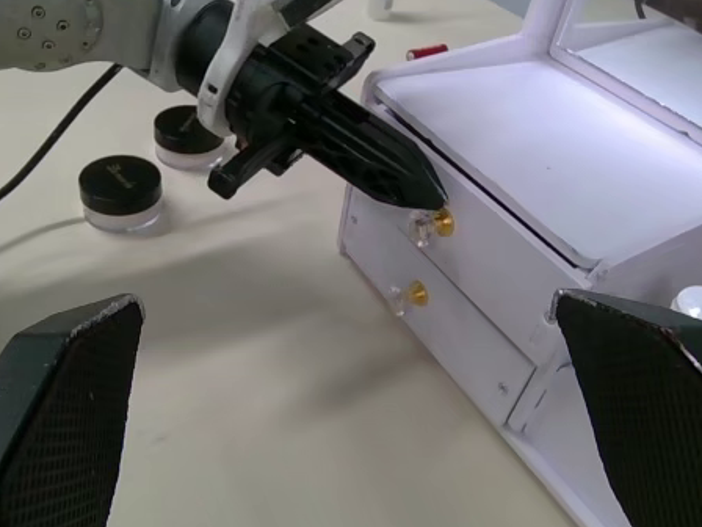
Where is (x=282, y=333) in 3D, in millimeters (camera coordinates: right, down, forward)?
(-40, 40, 350)

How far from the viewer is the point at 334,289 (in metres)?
0.381

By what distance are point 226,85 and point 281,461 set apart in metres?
0.176

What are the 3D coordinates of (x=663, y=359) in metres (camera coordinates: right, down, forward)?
(0.038, 0.012, 0.078)

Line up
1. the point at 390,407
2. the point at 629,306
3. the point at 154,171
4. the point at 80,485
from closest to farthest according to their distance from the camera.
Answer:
the point at 80,485, the point at 629,306, the point at 390,407, the point at 154,171

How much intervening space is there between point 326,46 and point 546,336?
0.165 metres

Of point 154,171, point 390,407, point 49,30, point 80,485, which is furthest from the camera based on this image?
point 154,171

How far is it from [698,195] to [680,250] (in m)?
0.043

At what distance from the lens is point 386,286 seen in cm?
36.4

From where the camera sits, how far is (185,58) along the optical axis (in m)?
0.286

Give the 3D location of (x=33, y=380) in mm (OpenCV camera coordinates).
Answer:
(-35, 13, 64)

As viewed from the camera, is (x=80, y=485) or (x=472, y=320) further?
(x=472, y=320)

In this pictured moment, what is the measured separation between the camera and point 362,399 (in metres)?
0.324

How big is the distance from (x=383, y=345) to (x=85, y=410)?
0.286 m

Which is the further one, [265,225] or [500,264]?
[265,225]

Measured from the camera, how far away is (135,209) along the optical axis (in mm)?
385

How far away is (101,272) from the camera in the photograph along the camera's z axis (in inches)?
14.23

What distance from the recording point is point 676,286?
271 millimetres

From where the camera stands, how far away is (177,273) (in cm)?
37.1

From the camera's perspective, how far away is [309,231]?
0.420 m

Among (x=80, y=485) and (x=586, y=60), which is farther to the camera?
(x=586, y=60)

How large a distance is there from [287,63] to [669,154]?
189 mm

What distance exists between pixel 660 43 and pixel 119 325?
1.398 ft
